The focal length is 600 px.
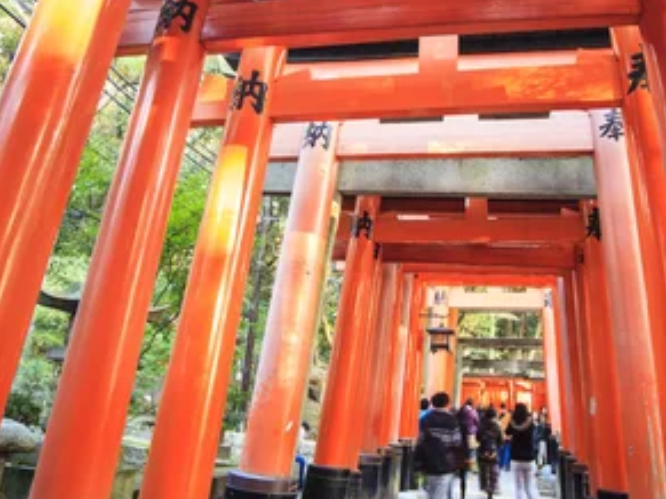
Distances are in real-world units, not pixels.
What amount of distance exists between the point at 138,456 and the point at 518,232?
24.1 ft

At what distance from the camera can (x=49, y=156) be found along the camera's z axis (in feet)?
10.6

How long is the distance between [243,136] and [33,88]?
2.40 m

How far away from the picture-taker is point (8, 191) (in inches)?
122

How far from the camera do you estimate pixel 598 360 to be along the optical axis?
354 inches

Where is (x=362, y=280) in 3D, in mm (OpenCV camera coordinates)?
(532, 461, 10257)

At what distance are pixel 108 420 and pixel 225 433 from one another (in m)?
10.6

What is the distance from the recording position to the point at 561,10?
14.1 ft

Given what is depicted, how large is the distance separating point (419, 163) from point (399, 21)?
4.58 meters

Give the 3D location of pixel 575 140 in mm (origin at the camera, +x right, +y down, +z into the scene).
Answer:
(3073, -1386, 7312)

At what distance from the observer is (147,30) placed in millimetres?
5582

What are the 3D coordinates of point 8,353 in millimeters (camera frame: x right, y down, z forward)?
(-1528, 468, 3071)

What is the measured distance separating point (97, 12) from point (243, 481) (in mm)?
4459

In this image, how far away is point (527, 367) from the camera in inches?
1037

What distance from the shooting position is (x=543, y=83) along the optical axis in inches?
217

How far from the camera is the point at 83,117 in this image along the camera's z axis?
3.53 meters

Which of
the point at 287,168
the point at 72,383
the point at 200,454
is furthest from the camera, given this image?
the point at 287,168

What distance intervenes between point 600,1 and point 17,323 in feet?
14.0

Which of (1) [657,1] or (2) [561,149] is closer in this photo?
(1) [657,1]

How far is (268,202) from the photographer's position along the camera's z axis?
1746 cm

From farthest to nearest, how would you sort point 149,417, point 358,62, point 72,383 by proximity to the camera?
1. point 149,417
2. point 358,62
3. point 72,383

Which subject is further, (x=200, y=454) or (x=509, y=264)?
(x=509, y=264)

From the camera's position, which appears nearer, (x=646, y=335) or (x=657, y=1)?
(x=657, y=1)
